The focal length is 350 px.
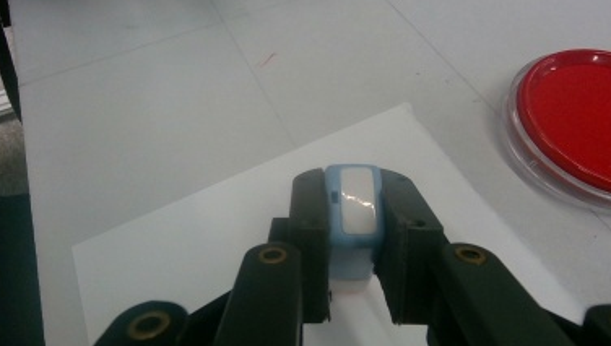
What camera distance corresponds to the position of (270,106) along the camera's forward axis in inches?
6.65

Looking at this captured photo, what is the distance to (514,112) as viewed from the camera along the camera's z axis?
0.488 feet

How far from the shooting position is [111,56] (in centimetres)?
19.0

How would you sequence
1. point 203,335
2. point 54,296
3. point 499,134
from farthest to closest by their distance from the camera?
point 499,134 → point 54,296 → point 203,335

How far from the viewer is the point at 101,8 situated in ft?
0.689

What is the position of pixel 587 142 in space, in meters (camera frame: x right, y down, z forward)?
(0.113, -0.012, 0.137)

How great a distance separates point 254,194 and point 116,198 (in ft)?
0.187

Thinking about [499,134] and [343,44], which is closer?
[499,134]

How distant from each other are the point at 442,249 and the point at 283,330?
37mm

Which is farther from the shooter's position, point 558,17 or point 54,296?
point 558,17

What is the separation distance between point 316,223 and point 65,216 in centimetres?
12.0

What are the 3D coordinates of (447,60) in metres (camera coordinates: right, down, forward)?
(0.073, -0.058, 0.180)

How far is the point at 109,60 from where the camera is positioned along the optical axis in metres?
0.188

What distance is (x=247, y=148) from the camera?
0.516 feet

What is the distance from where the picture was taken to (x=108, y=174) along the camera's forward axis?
0.503 ft

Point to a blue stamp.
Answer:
[351, 211]

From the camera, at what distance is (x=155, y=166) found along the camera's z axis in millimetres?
154

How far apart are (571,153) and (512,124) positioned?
0.025m
